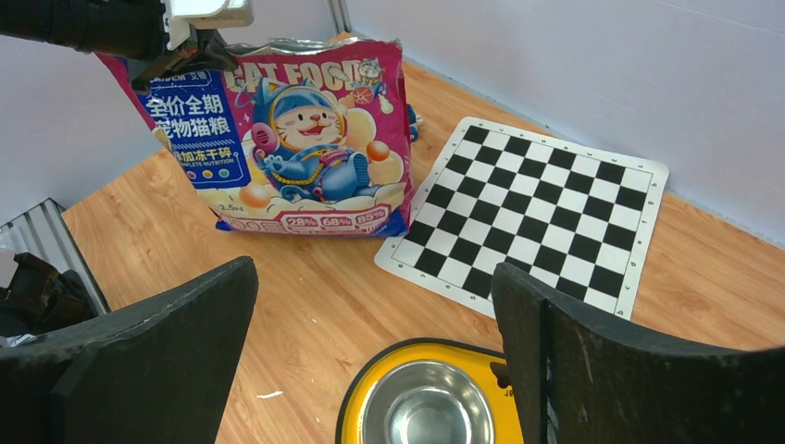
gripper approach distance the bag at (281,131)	27.1 cm
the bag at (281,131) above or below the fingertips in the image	above
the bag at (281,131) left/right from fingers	left: 11.2 cm
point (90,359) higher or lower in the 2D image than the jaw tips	lower
